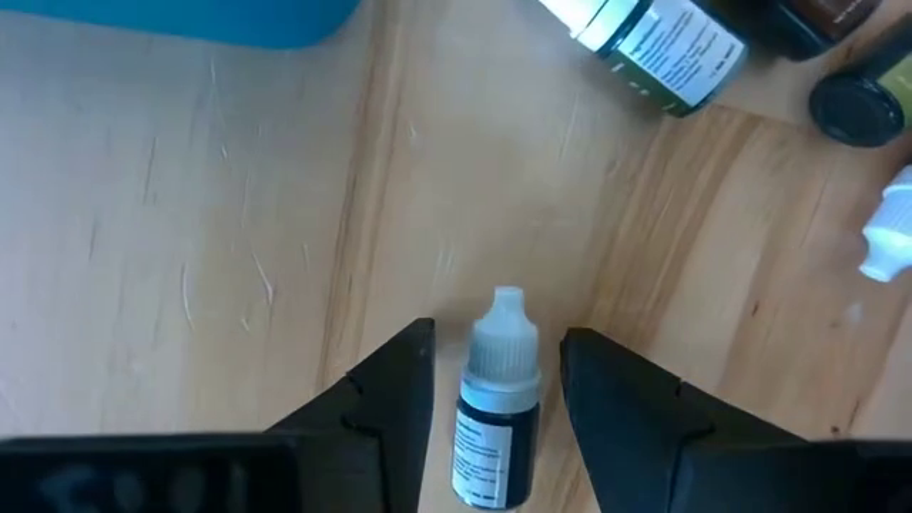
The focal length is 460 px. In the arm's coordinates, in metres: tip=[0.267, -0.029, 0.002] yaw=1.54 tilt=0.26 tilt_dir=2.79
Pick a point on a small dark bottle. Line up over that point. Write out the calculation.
Small dark bottle: pixel (502, 376)
Where the gripper would land: (502, 341)
Offset right in the picture ≈ -0.001 m
Offset up in the picture ≈ -0.006 m
Picture right, in the arm's axes = (cos(yaw), sin(yaw)) = (cos(1.54), sin(1.54)) = (0.031, 1.000)
Picture up, in the arm's axes = (-sin(yaw), cos(yaw)) = (-1.000, 0.031)
Move = offset right × picture right + offset up × picture up = -0.001 × (0.031, 1.000) + (-0.006) × (-1.000, 0.031) = (0.006, -0.001) m
Target = tip + move = (0.267, -0.029) + (0.006, -0.001) = (0.273, -0.030) m
Length of the move = √(0.006² + (-0.001)²) = 0.006 m
Lined up to begin with (within 0.02 m)? 0.006 < 0.02, so yes
